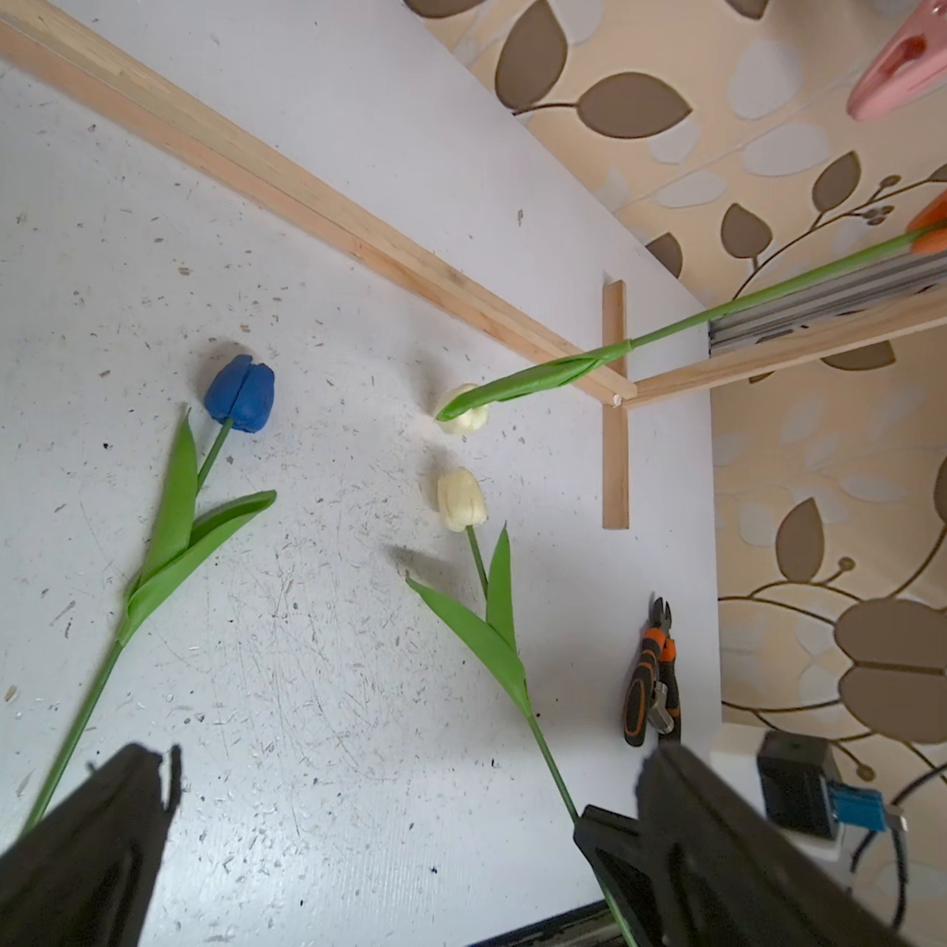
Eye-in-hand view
is it lined up with the blue tulip within 0.04 m or not
True or false?
false
is the pink clothespin more right than the gripper fingers
True or false?
true
Forward distance along the approach axis, fingertips to the blue tulip? No need to be exact.
The remaining forward travel before the fingers are even with the blue tulip is 0.22 m.
In the hand cam, gripper up or down to aim squarely at the pink clothespin?
Judging by the wrist camera, the tool tip reaches alignment with the pink clothespin by moving up.
